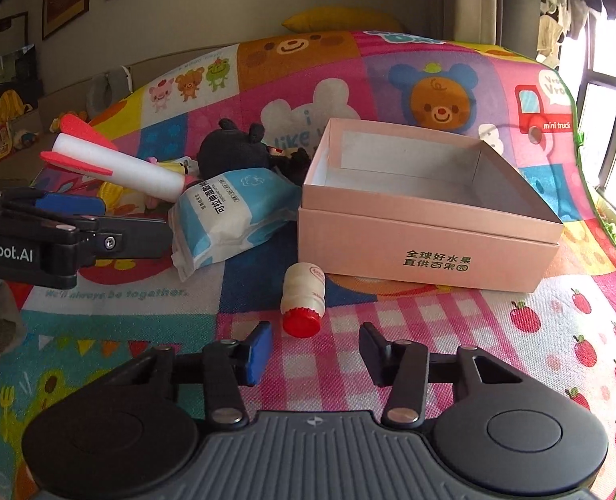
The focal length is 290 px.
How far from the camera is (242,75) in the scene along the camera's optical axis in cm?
41.2

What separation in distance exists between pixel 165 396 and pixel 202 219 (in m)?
0.161

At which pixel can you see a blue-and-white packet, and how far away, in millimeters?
[230,216], 208 millimeters

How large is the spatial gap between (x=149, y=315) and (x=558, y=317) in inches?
12.39

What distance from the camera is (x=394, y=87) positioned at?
1.154ft

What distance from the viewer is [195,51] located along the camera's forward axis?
0.977 m

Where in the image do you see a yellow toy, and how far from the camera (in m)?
(110, 194), 0.277 m

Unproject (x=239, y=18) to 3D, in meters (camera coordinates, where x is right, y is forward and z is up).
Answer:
(-0.304, 0.983, 1.010)

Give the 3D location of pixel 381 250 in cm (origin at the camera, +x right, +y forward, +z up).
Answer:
(4.9, 19.6, 0.0)

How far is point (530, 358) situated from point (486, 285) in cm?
6.9

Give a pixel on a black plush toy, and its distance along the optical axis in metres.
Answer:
[234, 148], 0.267 metres

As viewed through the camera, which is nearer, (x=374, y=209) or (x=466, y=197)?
(x=374, y=209)

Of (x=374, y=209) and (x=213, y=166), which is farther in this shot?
(x=213, y=166)

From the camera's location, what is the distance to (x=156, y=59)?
1.016 metres

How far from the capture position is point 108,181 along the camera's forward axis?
0.697 feet

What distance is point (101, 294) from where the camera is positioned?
0.628ft

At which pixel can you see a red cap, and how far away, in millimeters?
(302, 323), 161 millimeters

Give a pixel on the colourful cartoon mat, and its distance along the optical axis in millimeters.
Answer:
[390,316], 185 millimeters

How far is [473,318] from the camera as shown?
0.595 feet

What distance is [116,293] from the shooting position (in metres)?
0.194

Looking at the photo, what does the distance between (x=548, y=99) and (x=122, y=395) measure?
1.775 feet

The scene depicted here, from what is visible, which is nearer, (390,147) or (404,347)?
(404,347)
